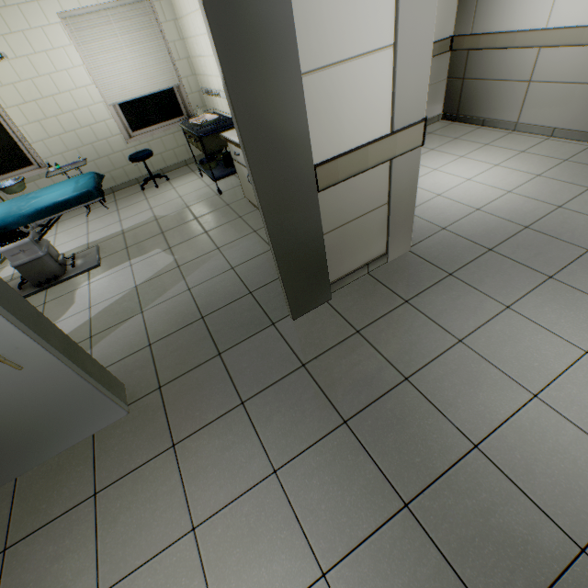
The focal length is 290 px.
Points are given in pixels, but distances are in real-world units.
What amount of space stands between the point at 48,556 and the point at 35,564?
0.21 ft

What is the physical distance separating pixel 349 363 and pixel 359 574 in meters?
1.10

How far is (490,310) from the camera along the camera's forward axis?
221 centimetres

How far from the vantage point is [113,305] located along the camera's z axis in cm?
311

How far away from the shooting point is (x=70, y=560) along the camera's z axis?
1570 millimetres

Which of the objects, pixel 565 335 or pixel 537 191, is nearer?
pixel 565 335

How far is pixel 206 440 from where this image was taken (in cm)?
190

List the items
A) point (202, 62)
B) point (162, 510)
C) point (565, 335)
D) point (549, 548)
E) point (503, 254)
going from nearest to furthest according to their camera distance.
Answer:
point (549, 548), point (162, 510), point (565, 335), point (503, 254), point (202, 62)

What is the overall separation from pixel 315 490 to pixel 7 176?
665 centimetres

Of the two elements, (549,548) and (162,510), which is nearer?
(549,548)

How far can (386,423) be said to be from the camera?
1771 mm

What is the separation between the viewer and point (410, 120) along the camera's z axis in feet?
6.66

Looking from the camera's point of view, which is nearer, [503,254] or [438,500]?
[438,500]

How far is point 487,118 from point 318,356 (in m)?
4.88

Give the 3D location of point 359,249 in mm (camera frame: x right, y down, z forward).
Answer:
(566, -384, 2533)

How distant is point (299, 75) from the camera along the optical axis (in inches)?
58.2

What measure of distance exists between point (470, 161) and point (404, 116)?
258 centimetres

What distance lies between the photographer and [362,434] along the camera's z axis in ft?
5.75

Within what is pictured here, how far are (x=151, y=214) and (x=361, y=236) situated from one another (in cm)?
363

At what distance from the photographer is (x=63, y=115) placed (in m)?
4.78

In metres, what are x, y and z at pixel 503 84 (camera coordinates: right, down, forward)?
(2.98, -2.98, 4.20)

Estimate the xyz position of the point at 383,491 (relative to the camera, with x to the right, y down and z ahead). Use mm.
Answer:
(468, 1029, 1535)

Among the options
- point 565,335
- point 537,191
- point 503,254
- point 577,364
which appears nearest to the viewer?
point 577,364
